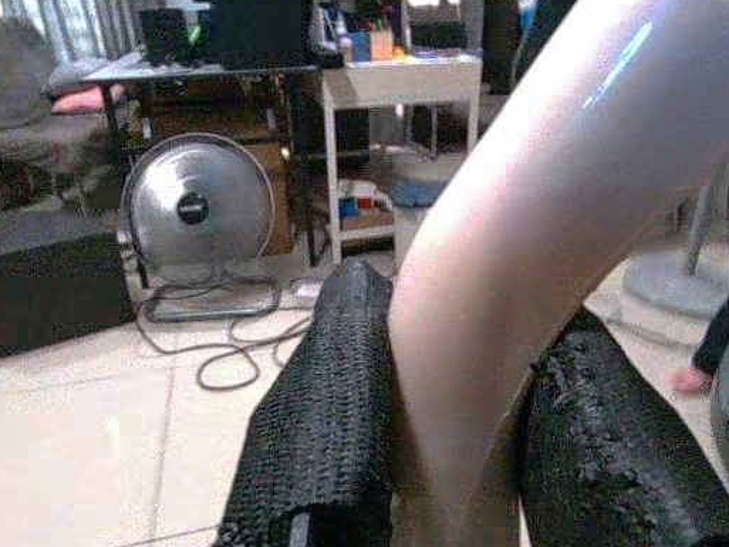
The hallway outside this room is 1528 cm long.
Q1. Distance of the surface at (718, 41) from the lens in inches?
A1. Approx. 2.3 inches

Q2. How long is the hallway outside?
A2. 1528 cm

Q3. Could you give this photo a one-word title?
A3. Gripping

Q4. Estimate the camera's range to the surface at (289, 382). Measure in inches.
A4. Approx. 2.6 inches

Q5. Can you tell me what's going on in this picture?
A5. Two black, textured gripper fingers are around a smooth, pale curved object in a cluttered room with a round silver fan, desks and cables on a tiled floor.

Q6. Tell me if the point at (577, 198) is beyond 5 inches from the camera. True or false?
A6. False

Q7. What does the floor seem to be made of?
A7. Pale, glossy tiles

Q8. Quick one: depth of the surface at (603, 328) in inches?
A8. Approx. 2.9 inches

